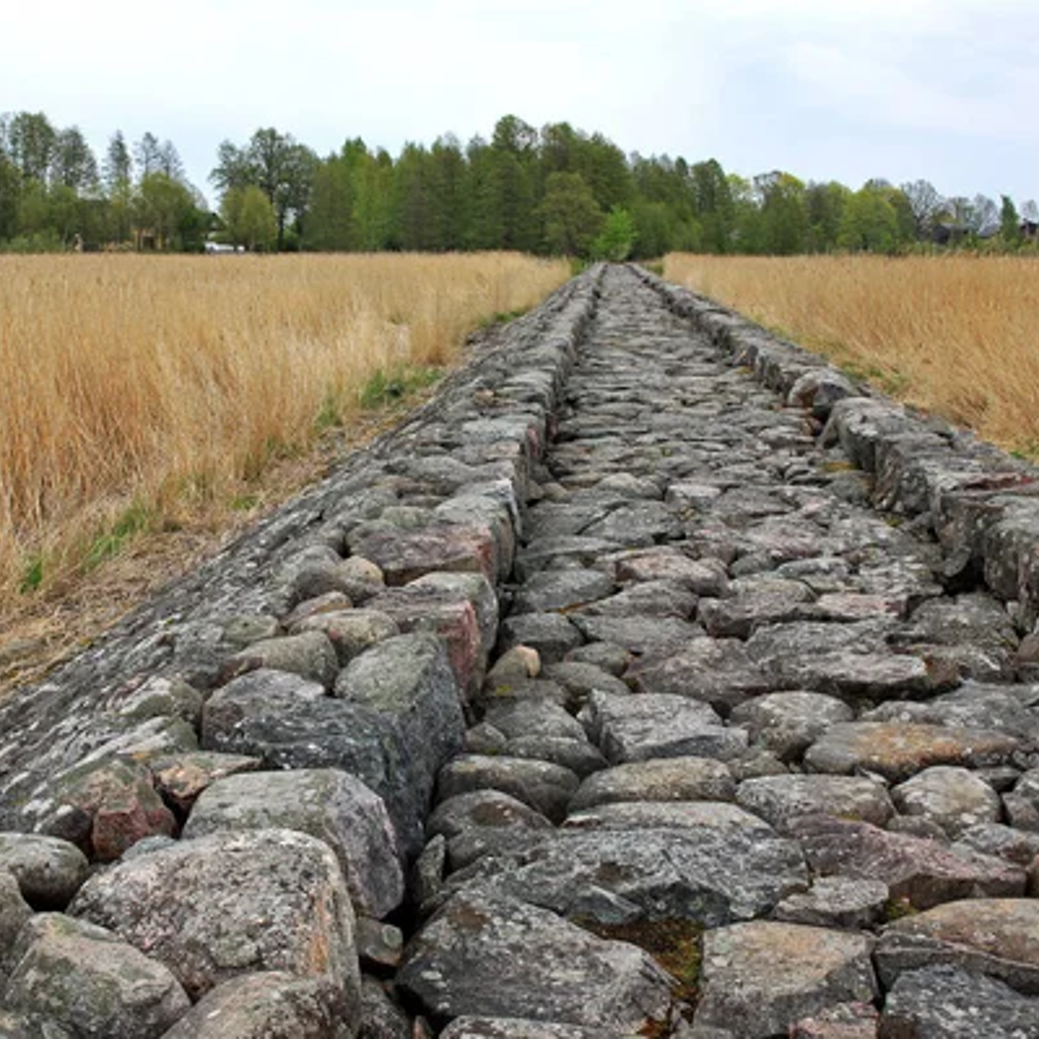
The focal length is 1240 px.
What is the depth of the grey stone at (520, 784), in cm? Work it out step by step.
Opposite edges: (439, 772), (573, 794)
Actual size ≈ 25.2 cm
Size in the image = sqrt((573 - 439)^2 + (794 - 772)^2) = 136 px
Depth = focal length * actual size / size in the image = 1240 * 25.2 / 136 = 229.8 cm
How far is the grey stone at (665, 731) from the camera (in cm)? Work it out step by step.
Opposite edges: (584, 726), (744, 731)
Actual size ≈ 32.9 cm
Size in the image = sqrt((744 - 584)^2 + (731 - 726)^2) = 160 px
Depth = focal length * actual size / size in the image = 1240 * 32.9 / 160 = 255.0 cm
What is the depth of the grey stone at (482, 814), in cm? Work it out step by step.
Opposite edges: (427, 828), (546, 818)
Actual size ≈ 20.8 cm
Size in the image = sqrt((546 - 427)^2 + (828 - 818)^2) = 119 px
Depth = focal length * actual size / size in the image = 1240 * 20.8 / 119 = 216.7 cm
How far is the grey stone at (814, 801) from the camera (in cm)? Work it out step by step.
Opposite edges: (737, 801), (891, 798)
Actual size ≈ 27.1 cm
Size in the image = sqrt((891 - 737)^2 + (801 - 798)^2) = 154 px
Depth = focal length * actual size / size in the image = 1240 * 27.1 / 154 = 218.2 cm
